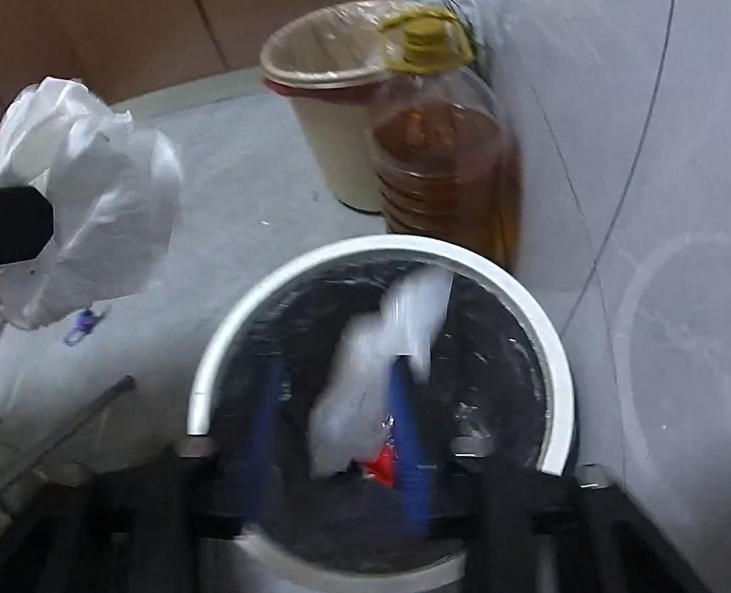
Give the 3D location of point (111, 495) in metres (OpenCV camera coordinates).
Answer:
(-0.047, 0.039, 0.062)

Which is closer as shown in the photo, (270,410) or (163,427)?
(270,410)

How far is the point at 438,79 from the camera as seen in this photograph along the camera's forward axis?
0.403 m

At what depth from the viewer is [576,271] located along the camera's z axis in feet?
0.868

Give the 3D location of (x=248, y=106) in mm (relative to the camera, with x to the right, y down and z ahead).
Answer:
(-291, -479, 946)

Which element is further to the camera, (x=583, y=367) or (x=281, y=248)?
(x=281, y=248)

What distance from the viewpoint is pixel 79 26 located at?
738mm

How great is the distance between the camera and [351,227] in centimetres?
67.1

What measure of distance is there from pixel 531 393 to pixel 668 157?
0.180m

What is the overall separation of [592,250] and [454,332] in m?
0.141

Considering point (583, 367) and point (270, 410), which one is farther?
point (583, 367)

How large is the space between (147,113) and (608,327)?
1.249 meters

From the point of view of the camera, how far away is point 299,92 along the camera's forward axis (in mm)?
468

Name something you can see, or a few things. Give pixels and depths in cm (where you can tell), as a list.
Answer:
- red scrap [382,468]
- white bin [541,316]: 25.3 cm
- blurred white scrap [379,363]

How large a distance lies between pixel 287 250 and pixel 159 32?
27.60 inches

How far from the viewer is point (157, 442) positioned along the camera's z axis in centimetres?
52.3

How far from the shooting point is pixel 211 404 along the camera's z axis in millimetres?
267

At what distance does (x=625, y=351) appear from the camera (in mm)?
181
